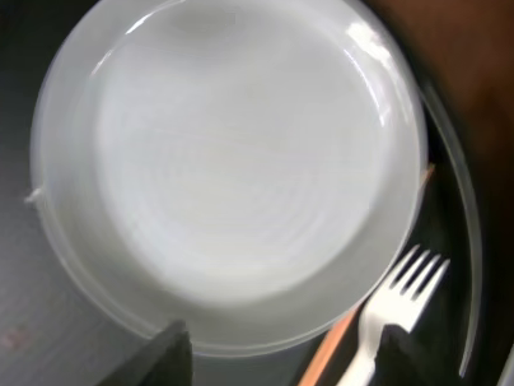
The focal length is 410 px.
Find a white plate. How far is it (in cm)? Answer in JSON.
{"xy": [229, 135], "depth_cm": 21.2}
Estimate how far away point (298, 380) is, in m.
0.221
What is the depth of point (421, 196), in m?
0.184
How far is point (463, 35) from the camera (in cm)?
19.8
